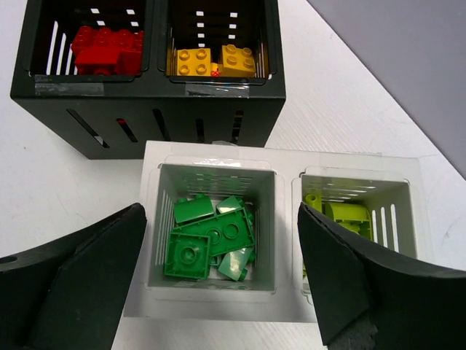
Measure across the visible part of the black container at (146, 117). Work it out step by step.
Real size ≈ 18.7 cm
Opposite edges: (12, 79), (284, 79)
Apparent size = 284 - 12 = 272 px
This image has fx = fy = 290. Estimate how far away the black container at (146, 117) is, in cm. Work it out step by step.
Depth = focal length · real size / apparent size = 290 · 18.7 / 272 = 19.9 cm
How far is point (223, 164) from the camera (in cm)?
18.4
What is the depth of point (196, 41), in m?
0.277
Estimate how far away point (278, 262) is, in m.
0.170
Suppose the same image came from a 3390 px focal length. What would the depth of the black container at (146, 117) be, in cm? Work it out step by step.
Depth = focal length · real size / apparent size = 3390 · 18.7 / 272 = 233.1 cm
